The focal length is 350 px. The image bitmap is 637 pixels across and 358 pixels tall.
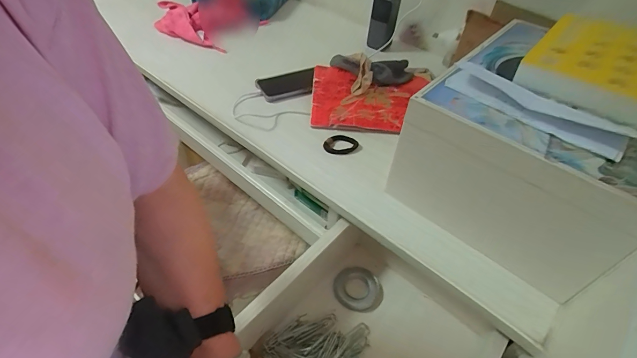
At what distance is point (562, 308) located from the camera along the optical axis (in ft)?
1.460

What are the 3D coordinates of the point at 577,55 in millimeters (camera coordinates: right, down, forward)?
(362, -173, 486)

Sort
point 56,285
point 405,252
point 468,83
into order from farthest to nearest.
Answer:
point 405,252 > point 468,83 > point 56,285

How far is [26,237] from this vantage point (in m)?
0.146

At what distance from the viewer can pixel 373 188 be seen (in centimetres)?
58.3

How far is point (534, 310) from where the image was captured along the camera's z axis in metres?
0.446

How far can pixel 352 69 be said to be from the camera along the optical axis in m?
0.735

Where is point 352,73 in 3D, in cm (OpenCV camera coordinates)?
(7.1, -22.5, 73.9)

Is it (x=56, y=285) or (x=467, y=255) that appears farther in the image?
(x=467, y=255)

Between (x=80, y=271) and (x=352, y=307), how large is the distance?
1.628ft

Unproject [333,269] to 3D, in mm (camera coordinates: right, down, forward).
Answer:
(27, 166, 641)

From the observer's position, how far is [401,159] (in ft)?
1.715

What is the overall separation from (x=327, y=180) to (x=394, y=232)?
144mm

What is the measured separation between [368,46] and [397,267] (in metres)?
0.588

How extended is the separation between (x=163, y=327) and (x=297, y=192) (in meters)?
0.451

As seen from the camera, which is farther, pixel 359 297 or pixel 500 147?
pixel 359 297

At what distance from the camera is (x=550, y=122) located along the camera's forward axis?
0.408 meters

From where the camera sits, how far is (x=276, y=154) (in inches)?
24.41

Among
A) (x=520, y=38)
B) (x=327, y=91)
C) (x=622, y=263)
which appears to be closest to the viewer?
(x=622, y=263)

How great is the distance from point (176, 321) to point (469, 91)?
423 millimetres

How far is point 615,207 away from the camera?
1.146 ft

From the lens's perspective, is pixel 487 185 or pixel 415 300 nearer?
pixel 487 185

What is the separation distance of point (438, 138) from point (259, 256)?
1.997 ft
